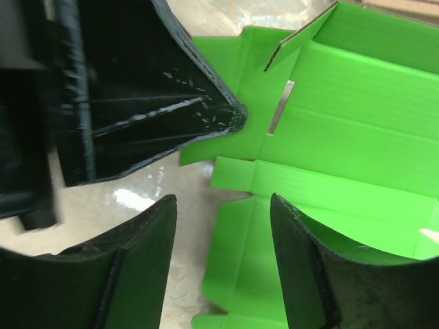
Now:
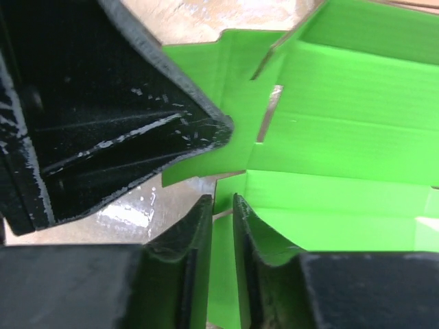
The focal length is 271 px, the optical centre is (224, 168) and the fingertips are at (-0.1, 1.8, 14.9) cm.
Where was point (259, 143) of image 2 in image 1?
[270, 134]
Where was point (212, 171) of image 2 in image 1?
[225, 155]
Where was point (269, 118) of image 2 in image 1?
[280, 111]
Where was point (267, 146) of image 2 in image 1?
[277, 138]
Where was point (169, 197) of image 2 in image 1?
[176, 177]
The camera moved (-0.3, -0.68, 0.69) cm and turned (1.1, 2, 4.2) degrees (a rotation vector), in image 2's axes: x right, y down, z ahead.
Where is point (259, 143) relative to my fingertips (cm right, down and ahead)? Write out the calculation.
Same point in image 1: (270, 134)
Lens distortion: small
Corrected for the turn = (270, 134) rotated by (-1.1, -2, -4.2) degrees = (258, 137)
Shift in y = 137 - 143 = -6 px, too small to triangulate
Estimated depth ~ 14.4 cm
Right of the camera = (x - centre x) * depth / focal length = (259 - 224) * 14.4 / 271 = 1.9 cm
Down from the camera = (y - centre y) * depth / focal length = (143 - 168) * 14.4 / 271 = -1.3 cm
Offset = (right, down, depth) - fingertips = (1.9, -1.3, 14.4) - (-0.1, 1.8, 14.9) = (2.0, -3.1, -0.5) cm
Would the fingertips close on that exact spot? no
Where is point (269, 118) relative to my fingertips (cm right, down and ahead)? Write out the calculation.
Same point in image 1: (280, 111)
Lens distortion: too large to triangulate
Estimated depth ~ 13.0 cm
Right of the camera = (x - centre x) * depth / focal length = (269 - 224) * 13.0 / 271 = 2.2 cm
Down from the camera = (y - centre y) * depth / focal length = (118 - 168) * 13.0 / 271 = -2.4 cm
Offset = (right, down, depth) - fingertips = (2.2, -2.4, 13.0) - (-0.1, 1.8, 14.9) = (2.3, -4.2, -1.9) cm
Would the fingertips close on that exact spot? no
